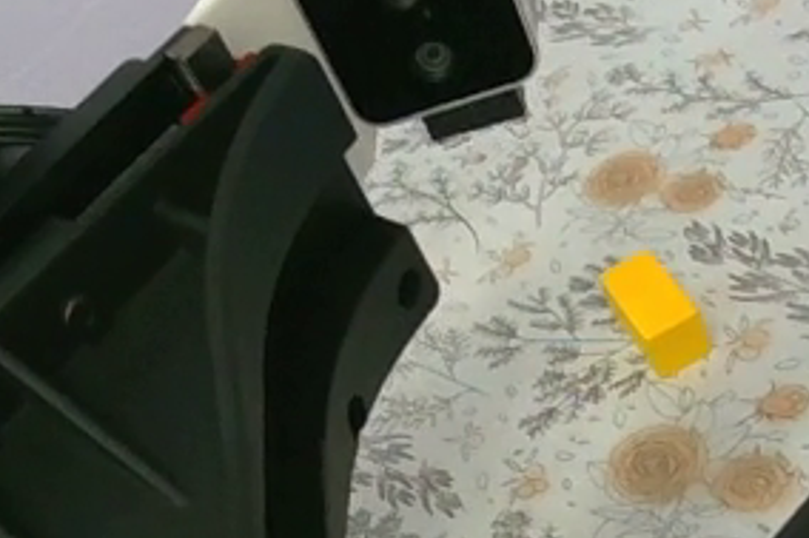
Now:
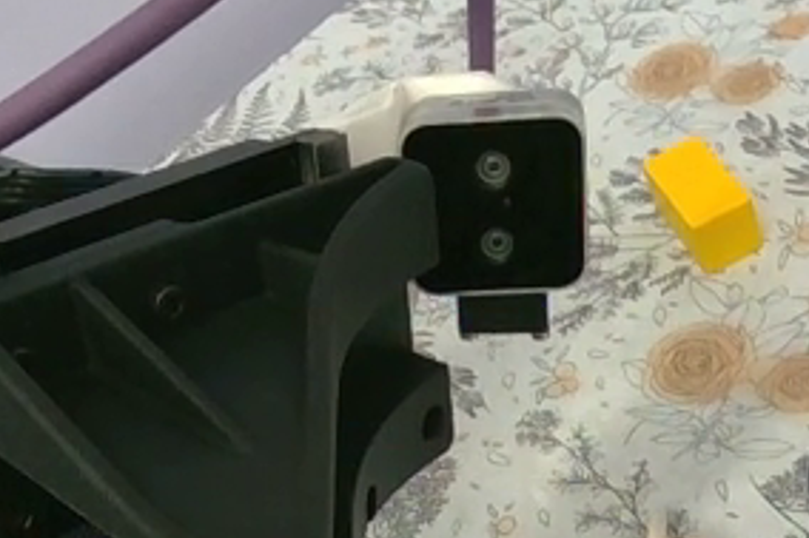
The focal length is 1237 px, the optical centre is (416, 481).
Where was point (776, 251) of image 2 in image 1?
[723, 356]
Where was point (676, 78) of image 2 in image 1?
[627, 186]
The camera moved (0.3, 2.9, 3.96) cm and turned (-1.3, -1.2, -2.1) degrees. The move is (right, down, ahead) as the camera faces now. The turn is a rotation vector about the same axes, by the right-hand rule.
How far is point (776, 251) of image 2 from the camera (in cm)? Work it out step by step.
Same point in image 1: (723, 356)
Lens distortion: small
Without the rotation = (723, 356) rotated by (1.3, 1.2, 2.1) degrees = (756, 339)
Shift in y = 339 - 251 = 88 px
Pixels from centre = 339 - 481 = -142 px
Depth = (focal length * move down - pixels from centre * move ahead) / shift = (1237 * 2.9 - (-142) * 3.96) / 88 = (3587.3 - (-562.32)) / 88 = 4149.62 / 88 = 47.2 cm
